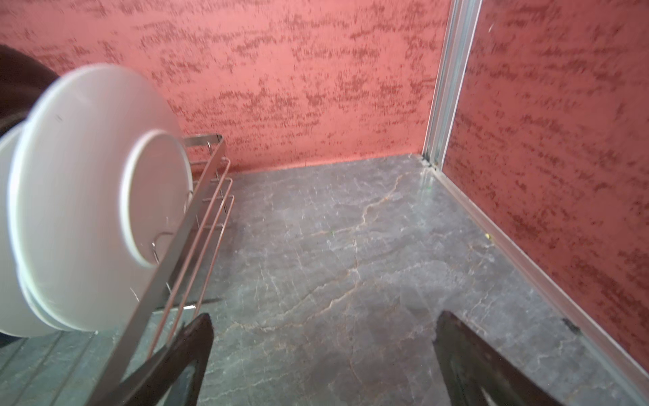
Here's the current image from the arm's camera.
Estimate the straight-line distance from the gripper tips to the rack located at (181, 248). Approx. 12.9 cm.
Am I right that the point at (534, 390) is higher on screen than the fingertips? No.
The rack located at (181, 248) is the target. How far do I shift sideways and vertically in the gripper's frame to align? 10.2 cm left, then 2.1 cm down.
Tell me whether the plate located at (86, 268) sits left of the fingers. Yes.
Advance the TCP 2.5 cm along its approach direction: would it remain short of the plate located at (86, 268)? Yes.
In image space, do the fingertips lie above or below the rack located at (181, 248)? Below.
